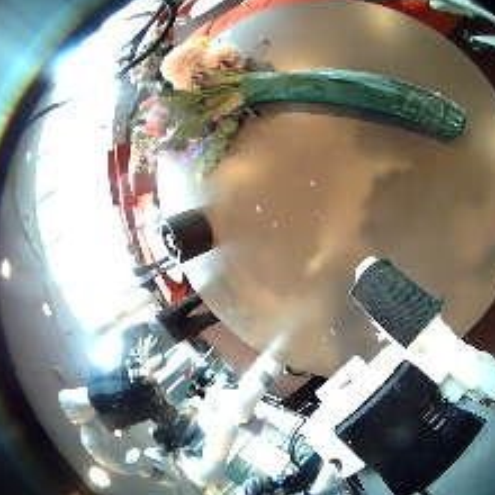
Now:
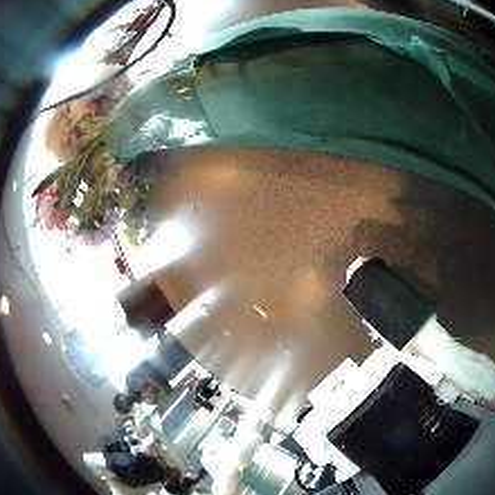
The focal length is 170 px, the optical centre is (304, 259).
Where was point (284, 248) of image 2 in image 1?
[336, 141]
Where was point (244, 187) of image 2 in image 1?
[321, 119]
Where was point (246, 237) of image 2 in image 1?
[318, 139]
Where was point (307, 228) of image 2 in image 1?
[346, 132]
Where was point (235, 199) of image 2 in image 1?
[316, 124]
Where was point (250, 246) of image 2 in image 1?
[319, 143]
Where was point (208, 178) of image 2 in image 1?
[302, 116]
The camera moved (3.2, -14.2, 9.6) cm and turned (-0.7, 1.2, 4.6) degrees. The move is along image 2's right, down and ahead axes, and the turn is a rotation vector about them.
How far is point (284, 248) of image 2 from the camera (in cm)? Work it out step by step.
Match in image 1: (336, 141)
Lens distortion: too large to triangulate
Estimated depth ≈ 8.2 cm
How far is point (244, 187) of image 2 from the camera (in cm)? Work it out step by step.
Match in image 1: (321, 119)
Lens distortion: too large to triangulate
Estimated depth ≈ 7.5 cm
